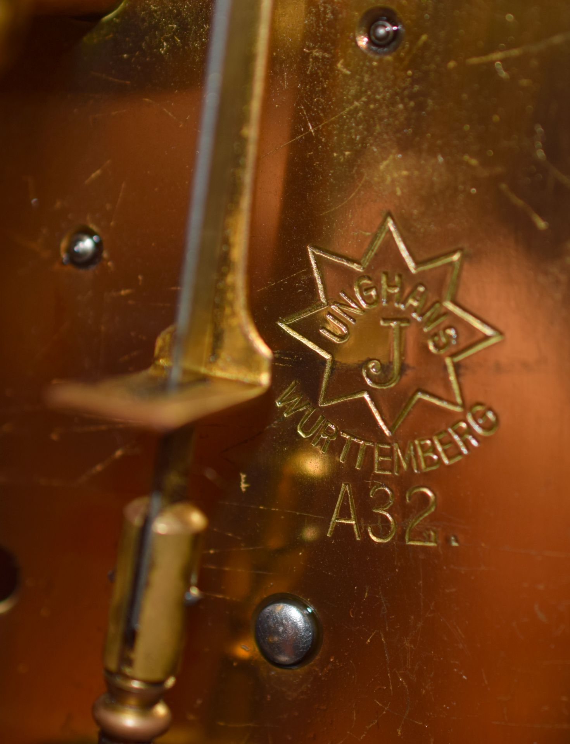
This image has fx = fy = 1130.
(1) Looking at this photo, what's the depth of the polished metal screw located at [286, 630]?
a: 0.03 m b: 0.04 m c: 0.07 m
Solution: c
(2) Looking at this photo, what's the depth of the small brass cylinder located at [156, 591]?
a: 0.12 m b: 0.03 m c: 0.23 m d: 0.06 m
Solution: d
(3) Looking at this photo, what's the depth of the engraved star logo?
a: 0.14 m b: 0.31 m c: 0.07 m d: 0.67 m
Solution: c
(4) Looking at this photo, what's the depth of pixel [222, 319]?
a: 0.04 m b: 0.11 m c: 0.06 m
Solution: c
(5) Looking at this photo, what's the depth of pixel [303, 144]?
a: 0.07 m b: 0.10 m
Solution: a
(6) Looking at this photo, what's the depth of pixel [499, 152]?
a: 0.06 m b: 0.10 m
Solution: a
